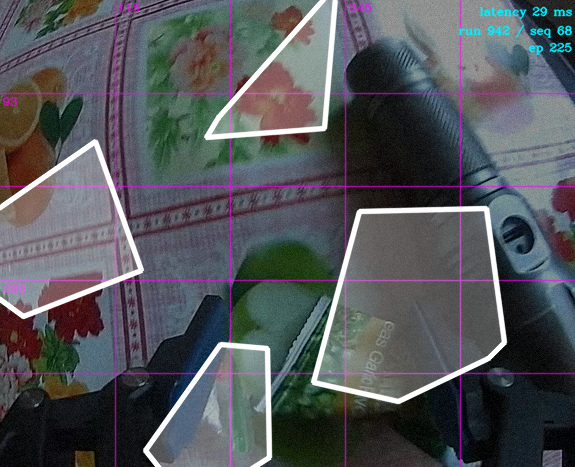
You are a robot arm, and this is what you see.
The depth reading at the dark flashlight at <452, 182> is 11.4 cm.
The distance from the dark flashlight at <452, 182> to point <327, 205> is 4.7 cm.
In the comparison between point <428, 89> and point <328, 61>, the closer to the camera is point <428, 89>.
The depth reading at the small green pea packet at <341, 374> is 12.2 cm.
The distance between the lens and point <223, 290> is 14.1 cm.
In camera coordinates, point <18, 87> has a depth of 17.0 cm.
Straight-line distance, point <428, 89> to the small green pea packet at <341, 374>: 10.5 cm.
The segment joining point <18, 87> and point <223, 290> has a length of 17.3 cm.
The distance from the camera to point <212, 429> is 12.3 cm.
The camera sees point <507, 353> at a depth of 10.2 cm.
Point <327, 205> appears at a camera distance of 14.2 cm.
